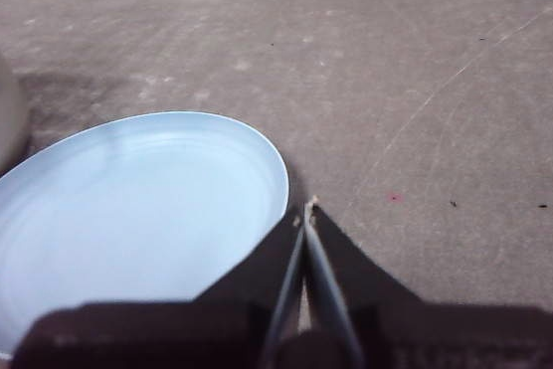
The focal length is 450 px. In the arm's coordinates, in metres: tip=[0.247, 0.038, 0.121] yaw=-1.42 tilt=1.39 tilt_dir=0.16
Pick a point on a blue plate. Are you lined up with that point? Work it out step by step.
Blue plate: pixel (139, 209)
Going straight down, the gripper lands: below the picture
Error right in the picture ≈ -0.116 m
Error up in the picture ≈ 0.130 m
Picture right, in the arm's axes = (cos(yaw), sin(yaw)) = (cos(-1.42), sin(-1.42)) = (0.150, -0.989)
Picture up, in the arm's axes = (-sin(yaw), cos(yaw)) = (0.989, 0.150)
Move = error right × picture right + error up × picture up = -0.116 × (0.150, -0.989) + 0.130 × (0.989, 0.150) = (0.111, 0.134) m
New position = tip + move = (0.247, 0.038) + (0.111, 0.134) = (0.358, 0.172) m
Distance to move = √(0.111² + 0.134²) = 0.174 m
Lined up (within 0.02 m)? 0.174 ≥ 0.02, so no
